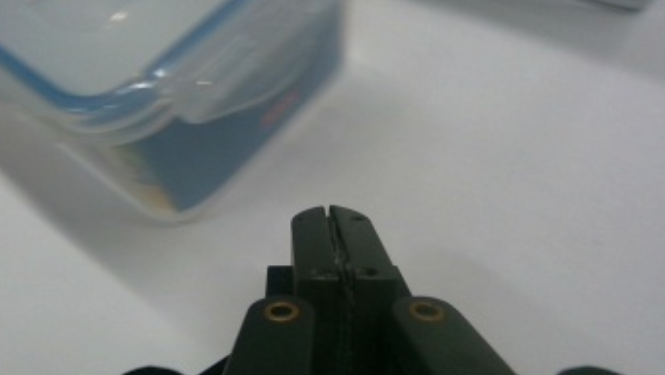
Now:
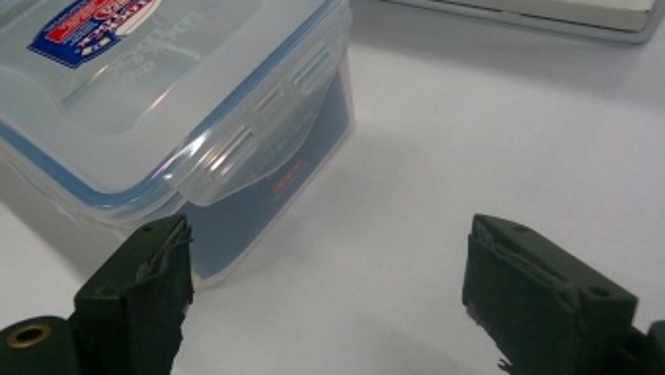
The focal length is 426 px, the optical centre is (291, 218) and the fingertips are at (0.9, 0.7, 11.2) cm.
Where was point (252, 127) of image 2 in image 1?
[252, 41]
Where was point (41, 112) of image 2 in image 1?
out of view
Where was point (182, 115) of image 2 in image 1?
[169, 18]
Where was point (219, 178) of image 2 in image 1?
[212, 93]
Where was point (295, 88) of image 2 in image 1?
[300, 3]
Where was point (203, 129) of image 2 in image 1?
[198, 35]
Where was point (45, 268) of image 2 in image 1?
out of view
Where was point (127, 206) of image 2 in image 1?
[102, 112]
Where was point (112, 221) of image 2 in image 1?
[82, 130]
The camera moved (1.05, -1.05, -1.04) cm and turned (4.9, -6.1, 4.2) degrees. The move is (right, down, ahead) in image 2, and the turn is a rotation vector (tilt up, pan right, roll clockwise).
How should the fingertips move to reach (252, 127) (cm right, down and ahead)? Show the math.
Match in image 1: (252, 41)
Lens distortion: small
Corrected for the turn = (252, 41) rotated by (-4.9, 6.1, -4.2) degrees = (287, 85)
Disparity in y = 85 − 127 = -42 px
Pixels from centre = 85 − 218 = -133 px
Depth = (focal length × move down − pixels from centre × move ahead) / disparity = (426 × (-1.05) − (-133) × (-1.04)) / (-42) = (-447.3 − 138.32) / (-42) = -585.62 / (-42) = 13.9 cm
Right of the camera = (x − centre x) × depth / focal length = (252 − 291) × 13.9 / 426 = -1.3 cm
Down from the camera = (y − centre y) × depth / focal length = (127 − 218) × 13.9 / 426 = -3.0 cm
Offset = (right, down, depth) − fingertips = (-1.3, -3.0, 13.9) − (0.9, 0.7, 11.2) = (-2.2, -3.7, 2.7) cm
Between the fingers? no
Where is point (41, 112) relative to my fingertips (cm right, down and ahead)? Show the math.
Match in image 1: out of view, so can't triangulate
Estimated depth ≈ 15.4 cm
Right of the camera = (x − centre x) × depth / focal length = (41 − 291) × 15.4 / 426 = -9.0 cm
Down from the camera = (y − centre y) × depth / focal length = (112 − 218) × 15.4 / 426 = -3.8 cm
Offset = (right, down, depth) − fingertips = (-9.0, -3.8, 15.4) − (0.9, 0.7, 11.2) = (-9.9, -4.5, 4.2) cm
Between the fingers? no
